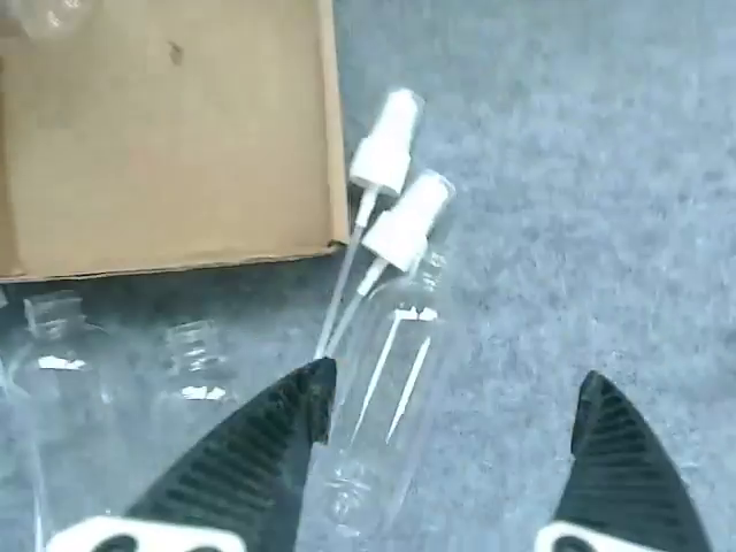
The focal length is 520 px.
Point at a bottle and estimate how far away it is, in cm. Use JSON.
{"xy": [397, 347], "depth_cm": 22.4}
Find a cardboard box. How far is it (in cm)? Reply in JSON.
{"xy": [175, 132], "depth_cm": 22.4}
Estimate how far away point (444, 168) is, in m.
0.223
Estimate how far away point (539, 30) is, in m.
0.222
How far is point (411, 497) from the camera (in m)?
0.226
